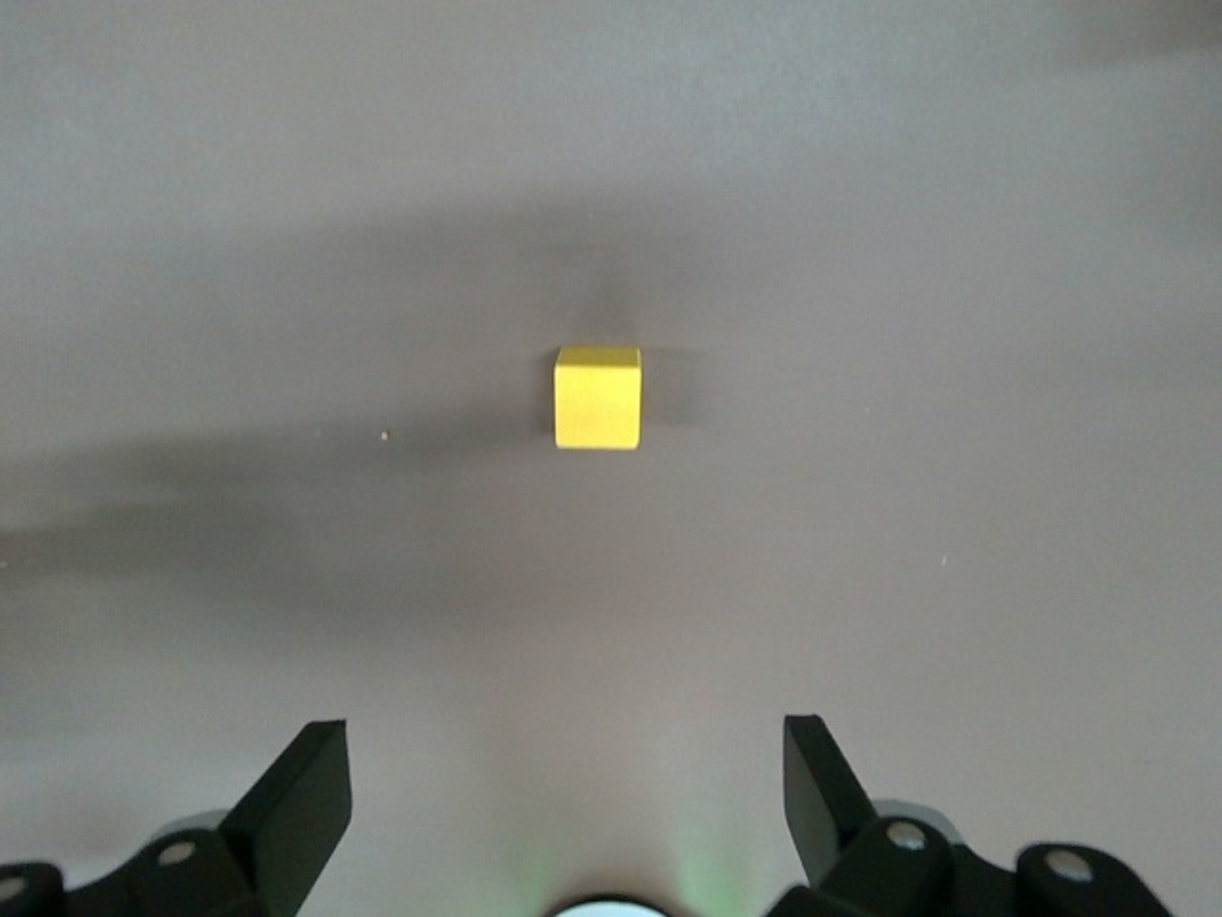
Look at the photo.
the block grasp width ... 5.2 cm.
